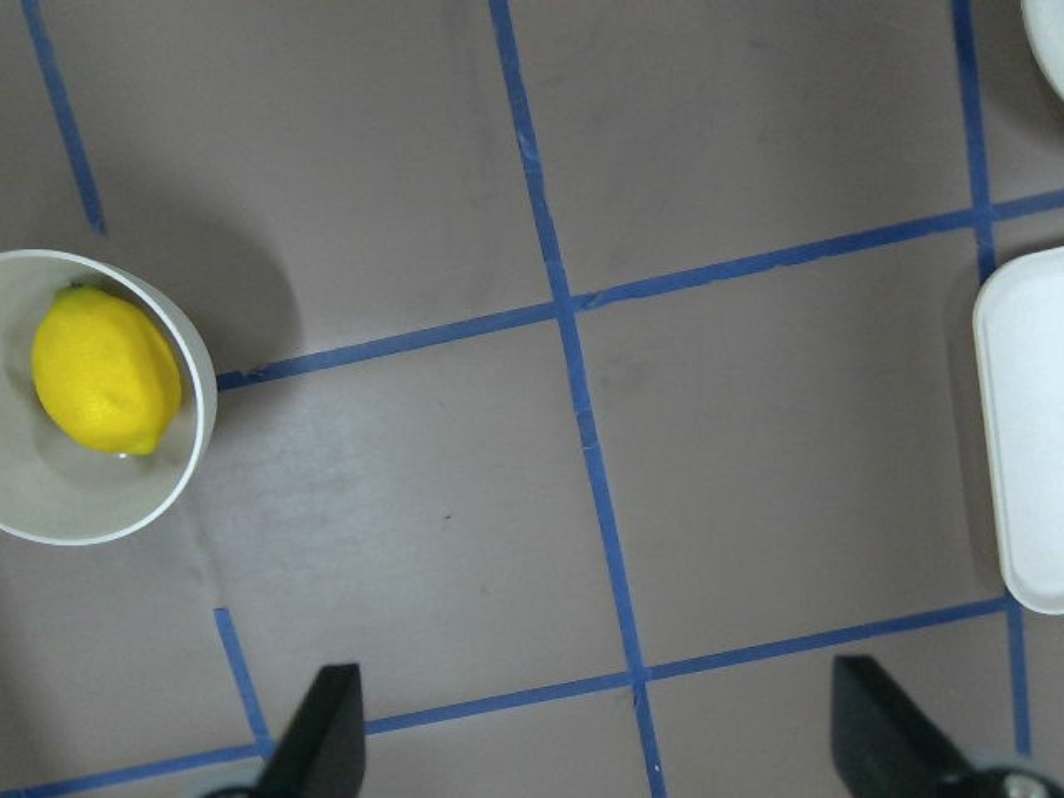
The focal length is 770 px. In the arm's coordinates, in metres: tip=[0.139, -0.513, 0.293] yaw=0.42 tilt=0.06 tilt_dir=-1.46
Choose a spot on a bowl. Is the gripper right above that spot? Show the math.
Bowl: at (68, 494)
Spot straight below the gripper: (566, 423)
Gap right in the image ≈ -0.275 m
Gap up in the image ≈ -0.030 m
Image right, in the arm's axes = (cos(yaw), sin(yaw)) = (cos(0.42), sin(0.42)) = (0.913, 0.408)
Image up, in the arm's axes = (-sin(yaw), cos(yaw)) = (-0.408, 0.913)
Move = gap right · image right + gap up · image up = -0.275 · (0.913, 0.408) + (-0.030) · (-0.408, 0.913) = (-0.239, -0.140) m
New position = tip + move = (0.139, -0.513) + (-0.239, -0.140) = (-0.100, -0.653) m
Length of the move = √((-0.239)² + (-0.140)²) = 0.277 m
Lined up (within 0.02 m)? 0.277 ≥ 0.02, so no
